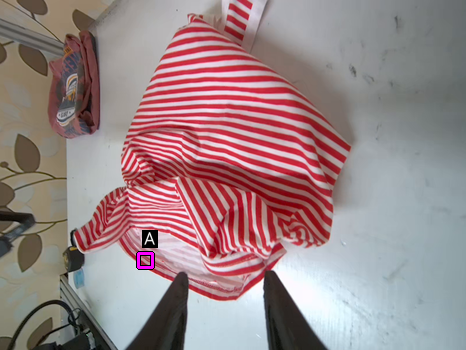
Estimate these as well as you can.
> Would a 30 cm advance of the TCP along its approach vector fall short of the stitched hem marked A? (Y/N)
N.
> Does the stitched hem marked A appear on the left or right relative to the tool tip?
left
